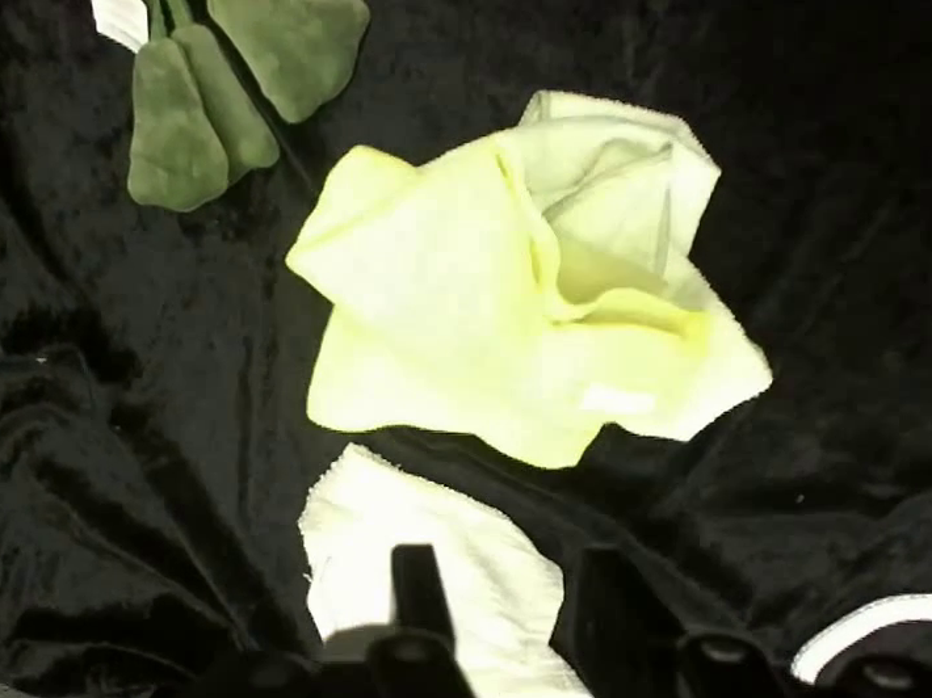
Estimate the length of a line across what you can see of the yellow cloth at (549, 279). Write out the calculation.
Physical span: about 18.0 cm
Edges: (327, 330), (688, 249)
Span in the image = sqrt((688 - 327)^2 + (330 - 249)^2) = 370 px
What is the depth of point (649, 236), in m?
0.436
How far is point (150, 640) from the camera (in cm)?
58.9
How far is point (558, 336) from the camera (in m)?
0.422
